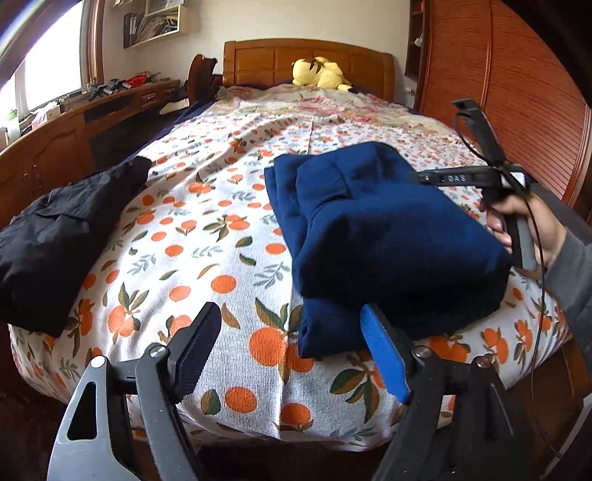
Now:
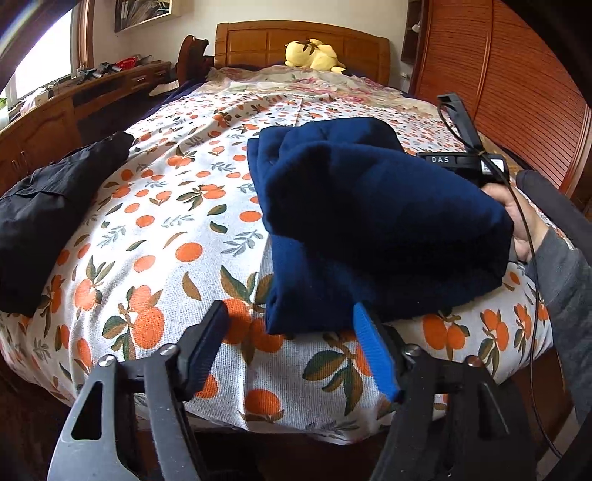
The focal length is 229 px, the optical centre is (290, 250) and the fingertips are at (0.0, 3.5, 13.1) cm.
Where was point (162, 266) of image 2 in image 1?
[198, 296]
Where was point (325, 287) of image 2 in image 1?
[347, 316]
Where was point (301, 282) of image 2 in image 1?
[327, 312]
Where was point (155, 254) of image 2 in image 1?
[190, 284]
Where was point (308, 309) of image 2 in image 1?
[334, 336]
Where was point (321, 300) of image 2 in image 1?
[345, 328]
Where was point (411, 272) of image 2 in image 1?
[419, 300]
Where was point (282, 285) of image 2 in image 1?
[311, 315]
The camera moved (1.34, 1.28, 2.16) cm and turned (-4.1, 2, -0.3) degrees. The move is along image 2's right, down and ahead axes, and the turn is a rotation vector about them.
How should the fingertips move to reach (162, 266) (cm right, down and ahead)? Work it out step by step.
Match in image 1: (198, 296)
Lens distortion: too large to triangulate
Estimated depth ≈ 14.4 cm
Right of the camera ≈ -9.0 cm
Down from the camera ≈ 1.1 cm
From the fingertips = (right, down, depth) - fingertips = (-9.0, 1.1, 14.4) - (0.0, 3.5, 13.1) = (-9.0, -2.4, 1.3) cm
Between the fingers? no
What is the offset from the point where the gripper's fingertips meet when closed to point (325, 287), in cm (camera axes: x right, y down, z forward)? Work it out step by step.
Match in image 1: (347, 316)
Lens distortion: too large to triangulate
Estimated depth ≈ 12.0 cm
Right of the camera = (x - centre x) * depth / focal length = (325 - 290) * 12.0 / 229 = 1.8 cm
Down from the camera = (y - centre y) * depth / focal length = (287 - 250) * 12.0 / 229 = 1.9 cm
From the fingertips = (right, down, depth) - fingertips = (1.8, 1.9, 12.0) - (0.0, 3.5, 13.1) = (1.8, -1.6, -1.1) cm
Between the fingers? maybe
